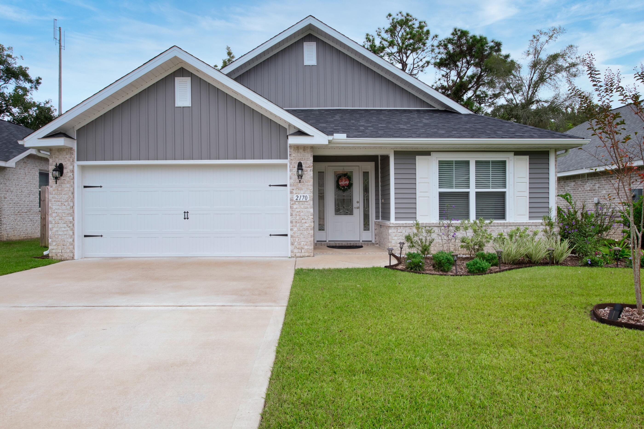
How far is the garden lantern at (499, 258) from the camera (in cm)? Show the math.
Opposite edges: (496, 249), (500, 269)
Real size ≈ 39.3 cm
Size in pixels = √((500 - 496)² + (269 - 249)²) = 20 px
Focal length ≈ 410 px
Distance = focal length × real size / size in pixels = 410 × 39.3 / 20 = 805.6 cm
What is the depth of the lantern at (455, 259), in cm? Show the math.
Opposite edges: (456, 252), (455, 275)
Real size ≈ 38.3 cm
Size in pixels = √((456 - 455)² + (275 - 252)²) = 23 px
Distance = focal length × real size / size in pixels = 410 × 38.3 / 23 = 682.7 cm
